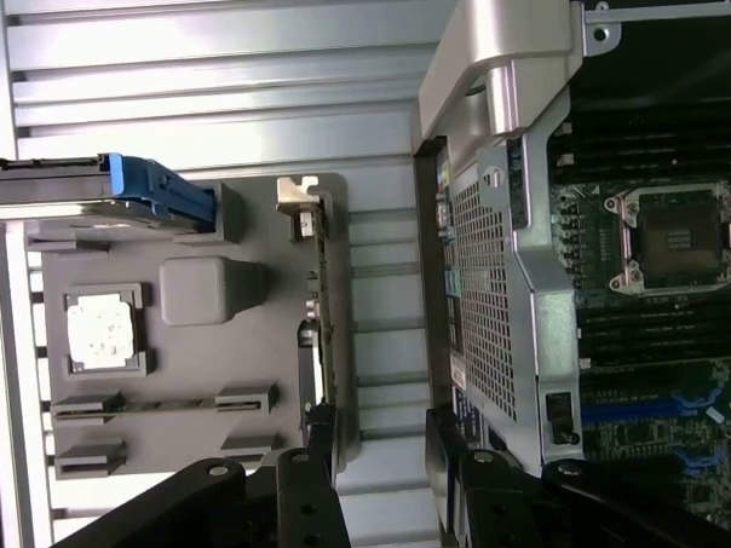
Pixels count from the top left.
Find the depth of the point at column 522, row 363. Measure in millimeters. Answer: Somewhere near 196 mm.
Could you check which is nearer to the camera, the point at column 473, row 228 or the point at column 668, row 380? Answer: The closer one is the point at column 473, row 228.
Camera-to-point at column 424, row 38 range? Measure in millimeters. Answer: 346 mm from the camera.
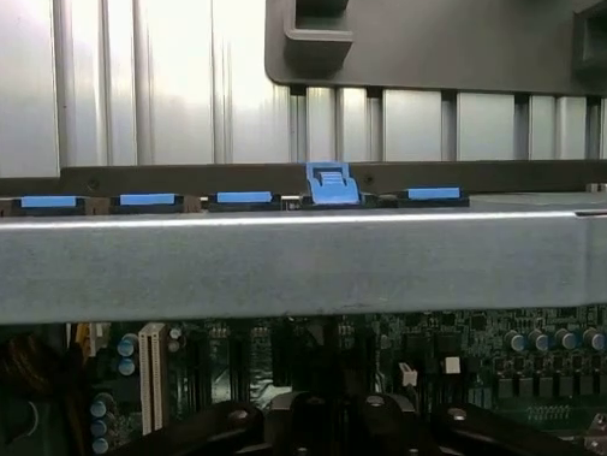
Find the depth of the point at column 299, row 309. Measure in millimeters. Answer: Somewhere near 82 mm.
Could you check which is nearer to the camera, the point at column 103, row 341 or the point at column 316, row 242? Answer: The closer one is the point at column 316, row 242.
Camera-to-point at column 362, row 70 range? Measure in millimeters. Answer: 241 mm from the camera.
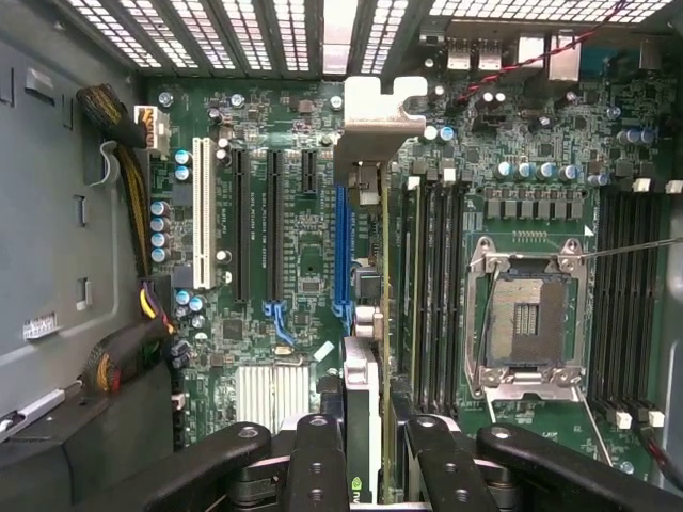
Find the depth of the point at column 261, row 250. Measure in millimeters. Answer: Somewhere near 257 mm.
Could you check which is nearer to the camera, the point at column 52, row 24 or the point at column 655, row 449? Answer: The closer one is the point at column 52, row 24.
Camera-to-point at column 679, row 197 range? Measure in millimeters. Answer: 264 mm from the camera.
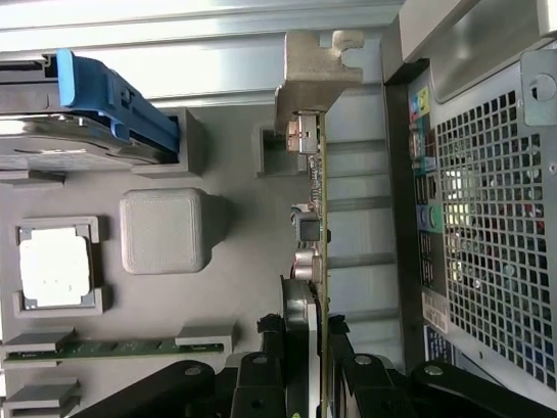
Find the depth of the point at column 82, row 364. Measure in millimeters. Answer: Somewhere near 280 mm.
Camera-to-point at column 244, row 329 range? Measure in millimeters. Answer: 280 mm from the camera.
